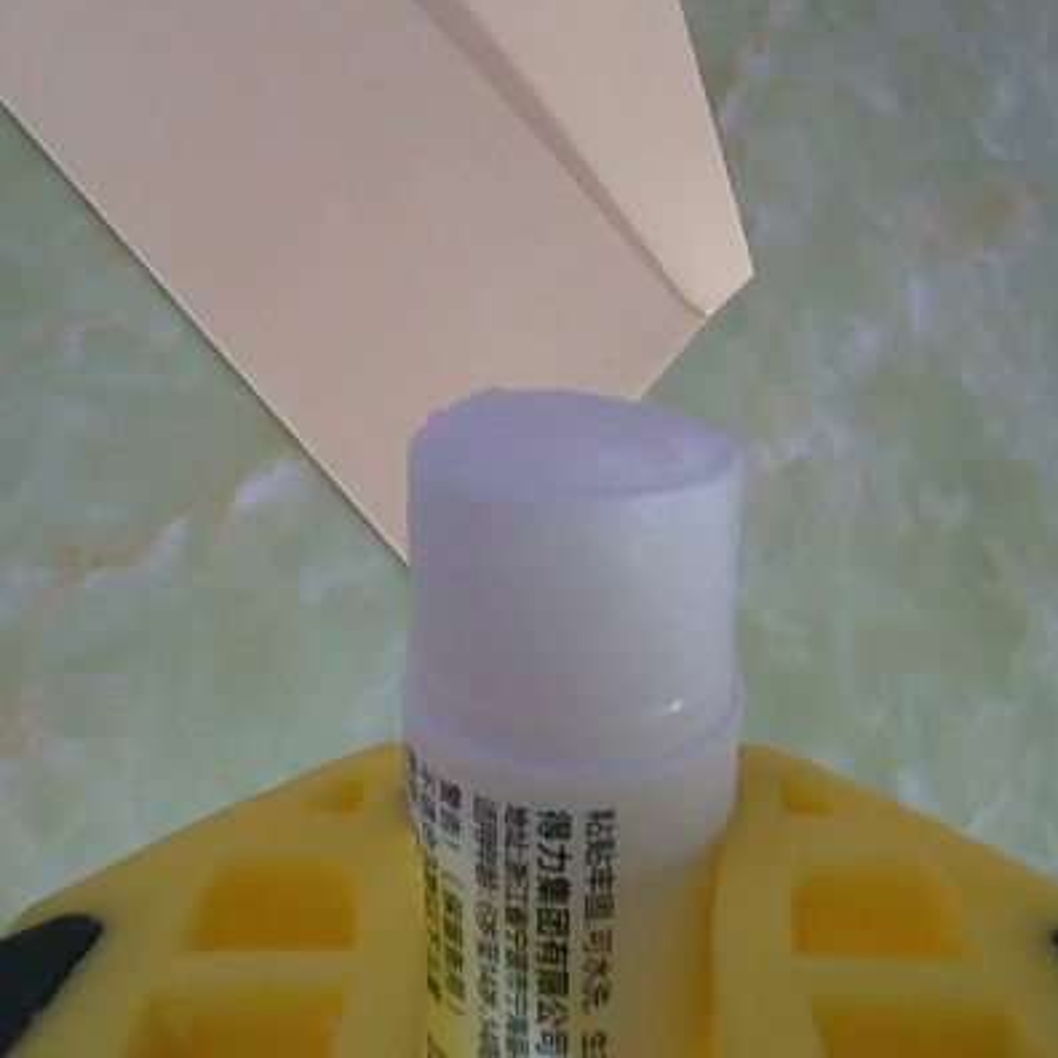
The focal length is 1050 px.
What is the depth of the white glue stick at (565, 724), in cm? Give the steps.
Physical size ≈ 2.3 cm
Opposite edges: (404, 724), (741, 724)
Size in the image = 741 - 404 = 337 px
Distance = focal length · physical size / size in the image = 1050 · 2.3 / 337 = 7.2 cm
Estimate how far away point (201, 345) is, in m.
0.203
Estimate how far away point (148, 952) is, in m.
0.062
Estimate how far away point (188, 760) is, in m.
0.186
